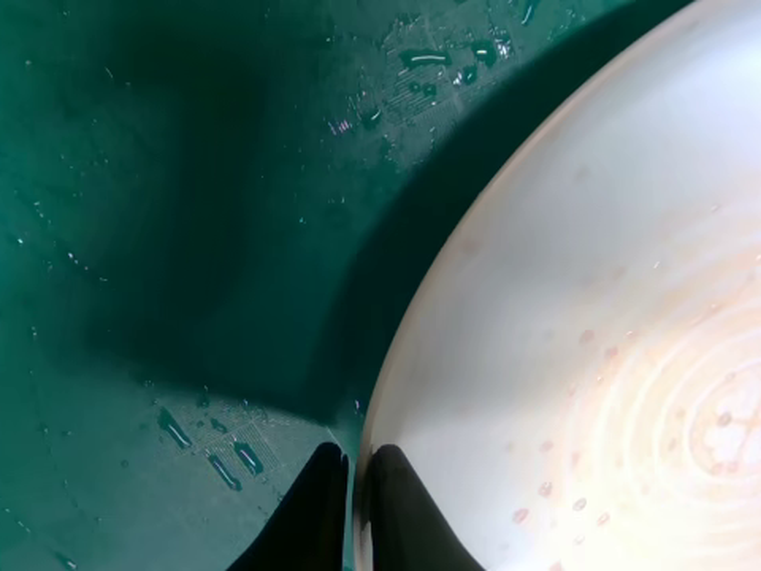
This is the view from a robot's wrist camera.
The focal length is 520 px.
**In which lateral direction, left or right, does the green tray at (x=56, y=238) sit relative to the gripper?**
left

**What distance is the pale plate at (x=642, y=318) from the robot's fingertips?**
about 7 cm

**How far into the scene is the green tray at (x=56, y=238), counting from the camera?**
about 9 cm

